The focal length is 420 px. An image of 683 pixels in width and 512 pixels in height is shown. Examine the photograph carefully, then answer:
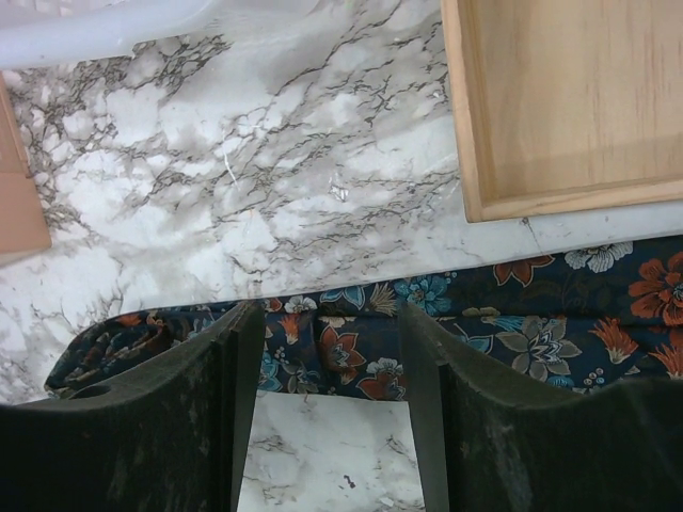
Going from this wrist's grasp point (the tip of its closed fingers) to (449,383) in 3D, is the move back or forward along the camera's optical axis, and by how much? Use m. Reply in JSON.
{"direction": "back", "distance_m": 0.071}

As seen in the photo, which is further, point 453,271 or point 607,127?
point 453,271

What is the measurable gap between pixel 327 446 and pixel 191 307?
0.135 meters

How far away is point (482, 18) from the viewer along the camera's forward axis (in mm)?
185

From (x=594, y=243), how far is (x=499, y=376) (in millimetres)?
135

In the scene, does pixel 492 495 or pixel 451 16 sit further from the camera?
pixel 451 16

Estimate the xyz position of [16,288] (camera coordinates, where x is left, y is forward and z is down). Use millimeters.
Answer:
(335, 422, 30)

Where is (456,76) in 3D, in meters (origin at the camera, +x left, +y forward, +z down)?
(-0.041, 0.153, -0.067)

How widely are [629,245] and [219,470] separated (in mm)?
178

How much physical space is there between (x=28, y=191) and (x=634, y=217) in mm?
452

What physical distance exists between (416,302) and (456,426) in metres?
0.152

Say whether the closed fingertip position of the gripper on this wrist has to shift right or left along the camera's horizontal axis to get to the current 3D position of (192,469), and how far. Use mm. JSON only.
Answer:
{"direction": "left", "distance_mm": 24}

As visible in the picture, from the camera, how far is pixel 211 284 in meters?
0.295

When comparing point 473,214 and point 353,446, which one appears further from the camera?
point 353,446

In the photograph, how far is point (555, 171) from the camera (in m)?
0.182

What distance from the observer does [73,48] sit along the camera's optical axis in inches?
6.36

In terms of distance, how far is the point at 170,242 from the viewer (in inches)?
12.09

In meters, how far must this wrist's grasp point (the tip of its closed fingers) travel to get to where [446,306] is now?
0.089

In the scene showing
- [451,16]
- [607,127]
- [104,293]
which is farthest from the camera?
[104,293]

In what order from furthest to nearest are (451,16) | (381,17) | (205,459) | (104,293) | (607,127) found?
1. (104,293)
2. (381,17)
3. (607,127)
4. (451,16)
5. (205,459)

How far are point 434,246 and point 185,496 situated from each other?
0.167 meters

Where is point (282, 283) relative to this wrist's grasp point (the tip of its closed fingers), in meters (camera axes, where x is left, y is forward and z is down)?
(0.034, 0.118, -0.004)

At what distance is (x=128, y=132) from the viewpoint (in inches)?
12.12

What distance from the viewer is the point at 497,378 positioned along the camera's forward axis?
7.9 cm

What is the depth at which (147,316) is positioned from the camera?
1.041 feet

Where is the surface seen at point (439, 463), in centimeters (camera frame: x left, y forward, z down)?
(-1.9, 8.3, 4.1)

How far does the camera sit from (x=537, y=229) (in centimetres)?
19.4
